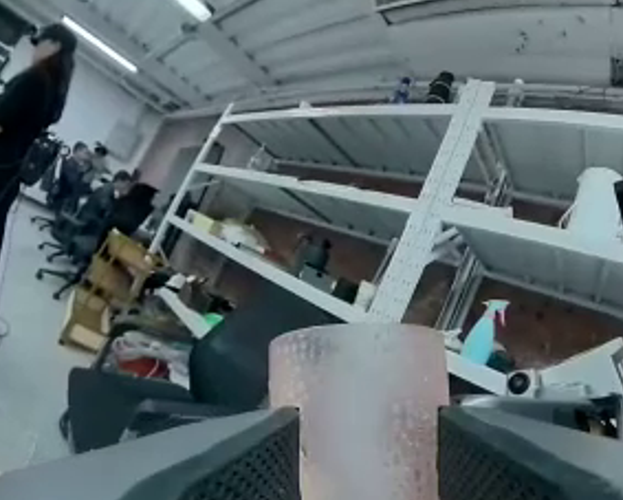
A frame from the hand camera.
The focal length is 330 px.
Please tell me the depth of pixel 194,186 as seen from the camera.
Pixel 194,186 sits 101.9 in from the camera.

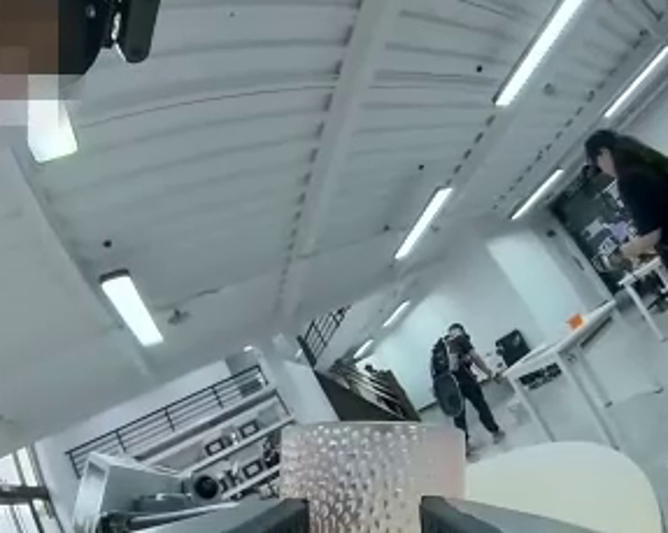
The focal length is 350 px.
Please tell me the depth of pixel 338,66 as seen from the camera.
Pixel 338,66 sits 88.8 in from the camera.

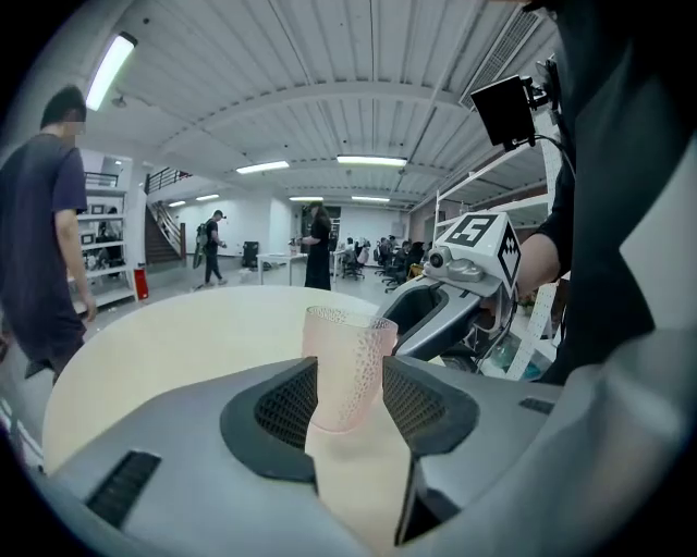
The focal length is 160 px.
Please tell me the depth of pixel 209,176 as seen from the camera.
Pixel 209,176 sits 124.9 in from the camera.

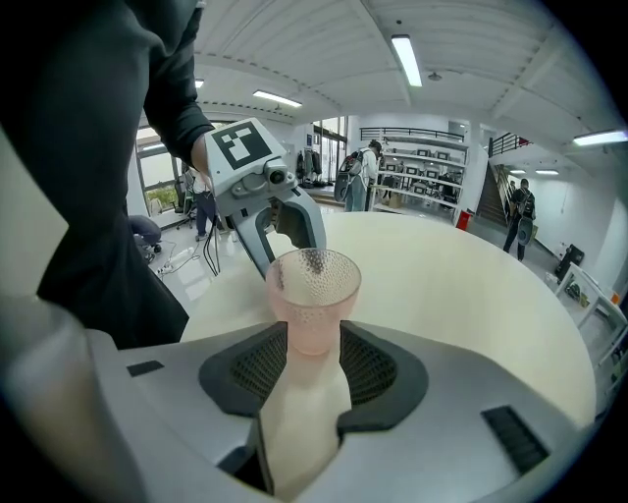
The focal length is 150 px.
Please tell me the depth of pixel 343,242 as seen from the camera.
Pixel 343,242 sits 15.7 in from the camera.

